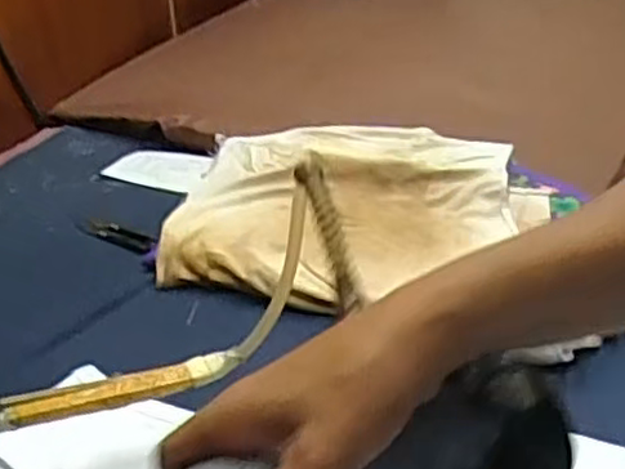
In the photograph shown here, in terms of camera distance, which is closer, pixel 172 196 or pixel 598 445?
pixel 598 445

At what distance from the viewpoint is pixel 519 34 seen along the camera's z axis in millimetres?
1435

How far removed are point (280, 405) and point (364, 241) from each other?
444 millimetres

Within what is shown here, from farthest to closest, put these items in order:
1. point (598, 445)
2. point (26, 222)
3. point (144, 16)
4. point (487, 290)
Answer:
point (144, 16)
point (26, 222)
point (598, 445)
point (487, 290)

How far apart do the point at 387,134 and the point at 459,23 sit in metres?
0.645

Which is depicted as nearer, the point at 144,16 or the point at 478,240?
the point at 478,240

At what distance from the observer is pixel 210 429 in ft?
1.069

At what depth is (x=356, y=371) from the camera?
12.16 inches

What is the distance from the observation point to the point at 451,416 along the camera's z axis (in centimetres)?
34.4

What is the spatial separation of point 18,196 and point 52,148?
103 mm

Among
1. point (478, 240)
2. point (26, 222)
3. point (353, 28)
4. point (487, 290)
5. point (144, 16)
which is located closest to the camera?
point (487, 290)

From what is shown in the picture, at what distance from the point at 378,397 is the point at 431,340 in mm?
28

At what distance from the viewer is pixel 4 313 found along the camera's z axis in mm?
754

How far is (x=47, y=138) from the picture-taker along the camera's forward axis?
1.001 metres

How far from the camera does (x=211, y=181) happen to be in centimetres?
87.2

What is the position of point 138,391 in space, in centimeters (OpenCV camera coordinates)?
(-10.9, 9.8, 53.9)

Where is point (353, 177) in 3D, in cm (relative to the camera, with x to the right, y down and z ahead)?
(4.0, -5.5, 82.0)

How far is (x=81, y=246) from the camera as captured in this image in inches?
31.98

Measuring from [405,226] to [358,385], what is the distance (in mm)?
480

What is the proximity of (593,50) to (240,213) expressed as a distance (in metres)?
0.946

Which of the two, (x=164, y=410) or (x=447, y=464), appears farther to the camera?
(x=164, y=410)

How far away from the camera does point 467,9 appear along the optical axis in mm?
1414

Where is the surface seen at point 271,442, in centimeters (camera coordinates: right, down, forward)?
(-1.5, 7.7, 31.8)
